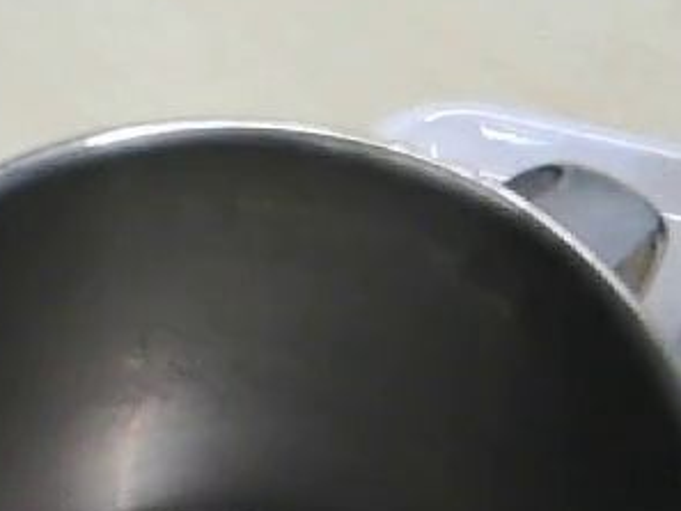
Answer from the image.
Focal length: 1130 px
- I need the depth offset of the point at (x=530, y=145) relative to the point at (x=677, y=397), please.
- 21.4 centimetres
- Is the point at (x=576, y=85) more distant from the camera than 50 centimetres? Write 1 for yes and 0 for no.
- 0
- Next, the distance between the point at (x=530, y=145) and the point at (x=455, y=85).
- 4.1 centimetres
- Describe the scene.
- A dark, round pan or pot with a shiny rim fills most of the view, with light reflecting off its inside. Behind it on the right are a shiny grey metallic piece and a glossy white object. The surface behind them is plain and pale beige.
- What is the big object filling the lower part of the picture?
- It looks like a dark, round pan or pot with a shiny light rim.
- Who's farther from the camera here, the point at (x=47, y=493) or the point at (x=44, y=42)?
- the point at (x=44, y=42)
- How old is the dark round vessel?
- I can't tell its age from the photo.
